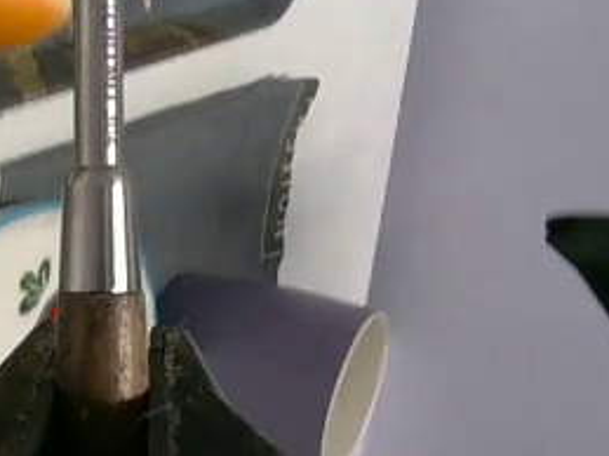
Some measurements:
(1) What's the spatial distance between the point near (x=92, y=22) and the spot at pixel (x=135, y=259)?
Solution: about 3.0 centimeters
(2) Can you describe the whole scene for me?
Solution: Several items are crowded together on the left side of a plain purple-grey surface, including a dark purple cup on its side, a dark grey item with lettering along its edge, and a white dish with a green leaf pattern. A shiny metal rod with a brown end runs down the left in front of them. A dark pointed shape pokes in from the right edge.
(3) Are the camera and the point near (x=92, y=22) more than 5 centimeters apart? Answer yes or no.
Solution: yes
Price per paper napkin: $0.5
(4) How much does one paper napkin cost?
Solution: $0.5
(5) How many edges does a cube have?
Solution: A cube has 12 edges.
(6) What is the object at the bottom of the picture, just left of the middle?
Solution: It is a dark purple cup lying on its side.
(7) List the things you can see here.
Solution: There is a dark purple cup, a shiny metal rod with a brown end, a dark grey item with lettering on its edge, part of a white dish with a green leaf design, something orange, and a dark pointed shape.
